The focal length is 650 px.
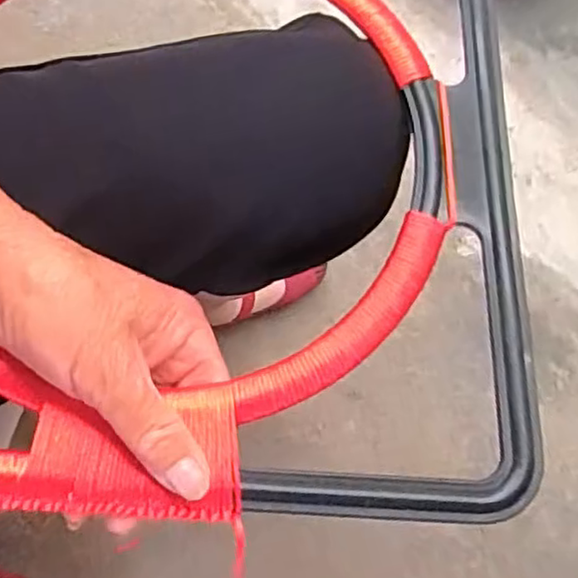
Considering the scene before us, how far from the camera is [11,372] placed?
25.8cm

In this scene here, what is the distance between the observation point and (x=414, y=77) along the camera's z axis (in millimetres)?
328

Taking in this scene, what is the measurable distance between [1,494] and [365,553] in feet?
2.288

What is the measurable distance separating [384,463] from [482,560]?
0.596 feet

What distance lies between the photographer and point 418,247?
30.5 cm

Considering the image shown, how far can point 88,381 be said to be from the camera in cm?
23.4

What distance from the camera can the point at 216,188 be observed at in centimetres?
30.8

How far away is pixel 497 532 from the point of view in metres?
0.885

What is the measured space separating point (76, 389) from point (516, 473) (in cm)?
17.9

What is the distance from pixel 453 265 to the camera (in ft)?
2.989

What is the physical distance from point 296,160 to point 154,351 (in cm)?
12.0

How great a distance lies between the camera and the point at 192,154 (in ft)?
0.998

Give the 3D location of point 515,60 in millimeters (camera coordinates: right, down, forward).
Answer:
(312, -327, 979)

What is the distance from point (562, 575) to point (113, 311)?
830mm

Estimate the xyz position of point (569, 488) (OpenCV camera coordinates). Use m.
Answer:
(0.341, 0.249, 0.897)

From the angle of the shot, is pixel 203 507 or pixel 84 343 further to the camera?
pixel 203 507

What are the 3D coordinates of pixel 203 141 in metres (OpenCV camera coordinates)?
(-0.042, -0.071, 0.306)

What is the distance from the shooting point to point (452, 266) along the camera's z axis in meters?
0.911
